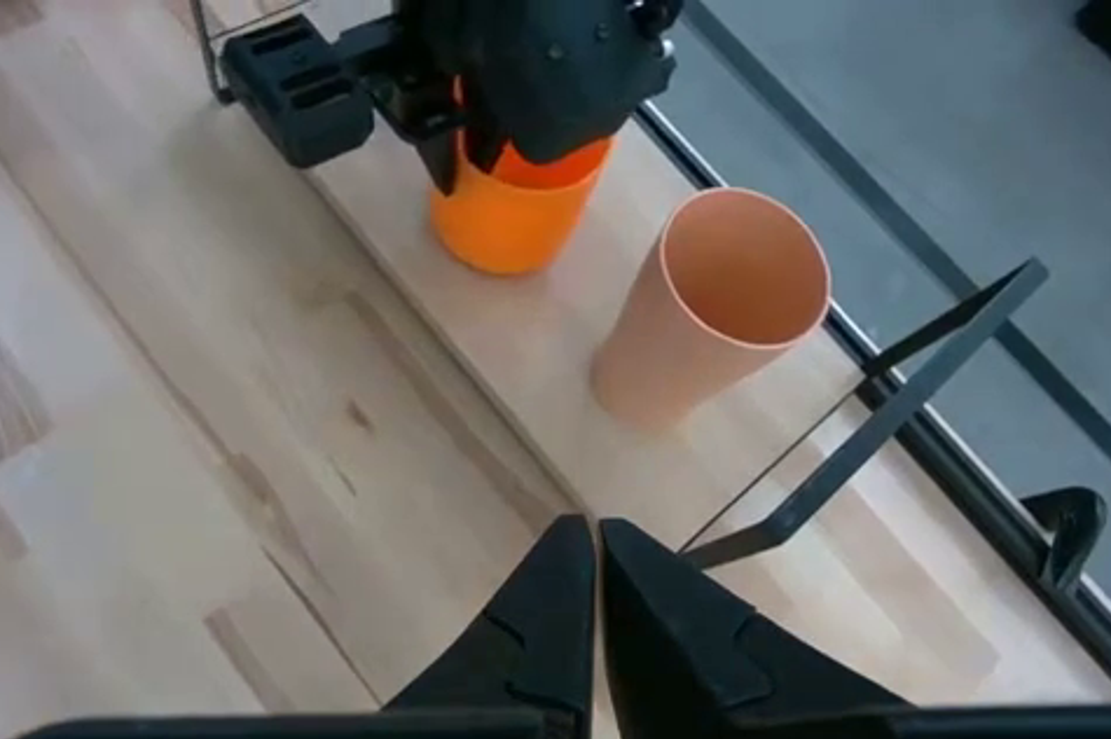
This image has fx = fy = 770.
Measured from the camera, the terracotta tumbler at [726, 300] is 36.9 cm away.
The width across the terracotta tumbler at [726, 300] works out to 6.8 cm.
